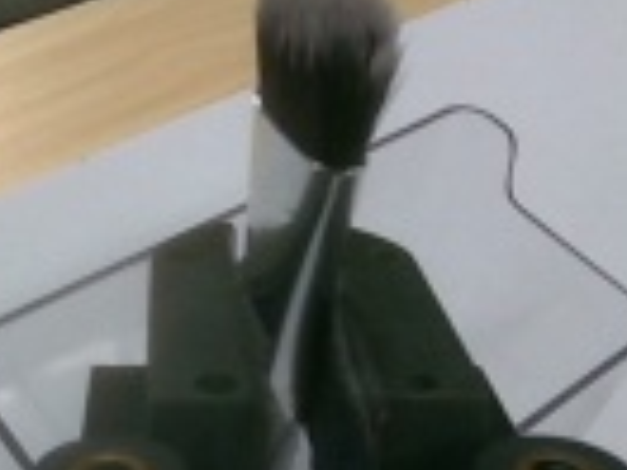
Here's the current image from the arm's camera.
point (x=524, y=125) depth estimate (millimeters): 399
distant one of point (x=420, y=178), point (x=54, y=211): point (x=54, y=211)
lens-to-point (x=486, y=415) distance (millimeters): 80
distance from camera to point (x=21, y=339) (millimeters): 165
